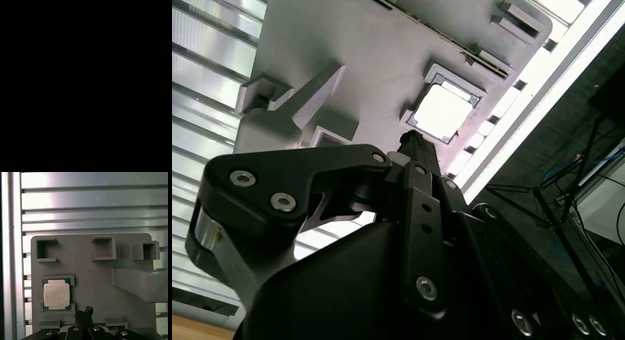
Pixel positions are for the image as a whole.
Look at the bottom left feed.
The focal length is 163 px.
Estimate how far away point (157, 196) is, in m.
0.303
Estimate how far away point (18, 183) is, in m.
0.299
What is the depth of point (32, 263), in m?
0.287
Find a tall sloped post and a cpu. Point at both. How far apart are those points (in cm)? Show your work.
Tall sloped post: pixel (142, 283), depth ≈ 15.2 cm
Cpu: pixel (56, 294), depth ≈ 26.9 cm
Gap across the image ≈ 10.0 cm
Depth gap = 26.9 - 15.2 = 11.7 cm
Total distance = √(gap across the image² + depth gap²) = √(10.0² + 11.7²) = 15.4 cm
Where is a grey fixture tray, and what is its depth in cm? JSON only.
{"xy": [97, 248], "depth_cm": 28.8}
